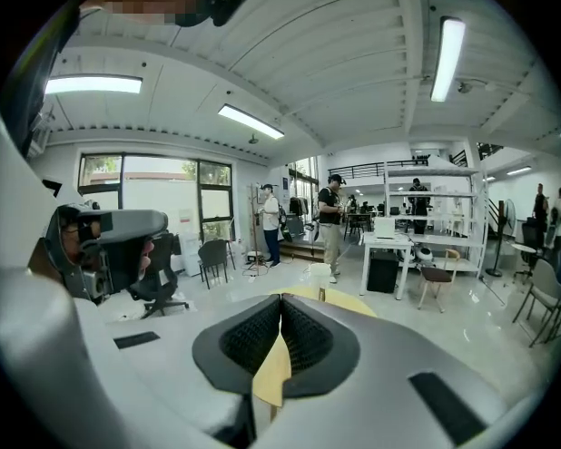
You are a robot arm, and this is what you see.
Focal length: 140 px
how far past pixel (x=316, y=284) is pixel (x=266, y=216), depth-wise
I need it in feet. Just the number. 7.0
Which one is more distant from the lens: pixel (x=221, y=170) or pixel (x=190, y=129)? pixel (x=221, y=170)
distance camera pixel (x=251, y=120)
I need it in feet. Just the number. 5.5
distance camera pixel (x=183, y=184)
I need it in feet. Just the number. 8.9
How far away from the viewer does pixel (x=163, y=274) sit (feet)? Just the number. 3.8
Q: distance between pixel (x=190, y=129) and pixel (x=266, y=216) (feet)? Just the number. 7.6
